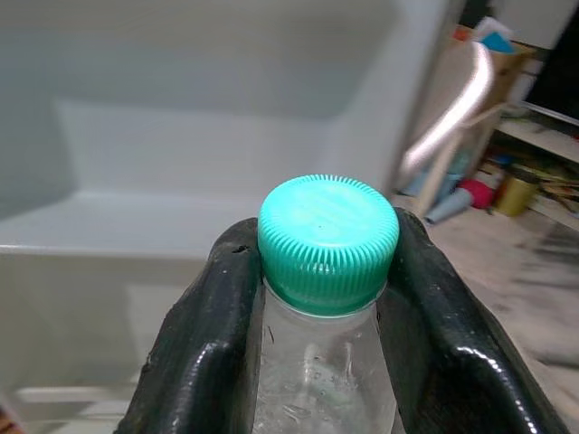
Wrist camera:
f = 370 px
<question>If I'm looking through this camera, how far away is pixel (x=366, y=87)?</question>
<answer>241 mm</answer>
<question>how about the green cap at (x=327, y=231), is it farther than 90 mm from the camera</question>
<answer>No</answer>
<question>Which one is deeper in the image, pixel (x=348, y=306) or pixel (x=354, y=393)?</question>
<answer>Pixel (x=354, y=393)</answer>
